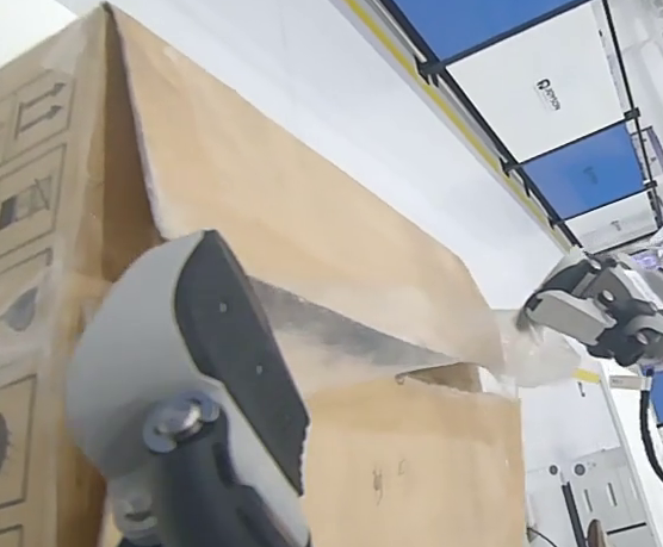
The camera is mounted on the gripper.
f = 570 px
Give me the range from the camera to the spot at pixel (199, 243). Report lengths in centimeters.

10.4 centimeters

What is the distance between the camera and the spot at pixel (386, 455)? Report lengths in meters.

0.274 meters

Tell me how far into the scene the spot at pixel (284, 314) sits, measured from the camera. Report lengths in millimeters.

229 millimeters

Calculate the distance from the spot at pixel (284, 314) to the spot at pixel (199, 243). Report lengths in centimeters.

12.6 centimeters

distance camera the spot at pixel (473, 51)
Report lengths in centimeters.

323.7 centimeters

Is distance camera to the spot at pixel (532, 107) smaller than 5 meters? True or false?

true

